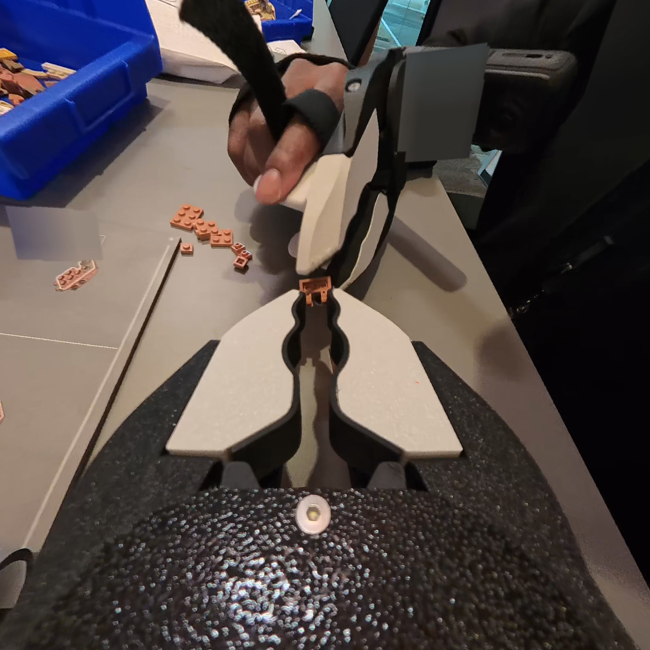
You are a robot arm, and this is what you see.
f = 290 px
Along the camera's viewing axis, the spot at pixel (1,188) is 18.5 centimetres out.
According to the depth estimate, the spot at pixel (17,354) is 14.5 centimetres from the camera.
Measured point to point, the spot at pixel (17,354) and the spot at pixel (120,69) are 23.7 centimetres apart.
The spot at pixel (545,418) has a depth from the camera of 20.6 centimetres.
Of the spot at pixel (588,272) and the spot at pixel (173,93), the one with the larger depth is the spot at pixel (173,93).
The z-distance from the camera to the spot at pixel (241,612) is 4.0 centimetres.
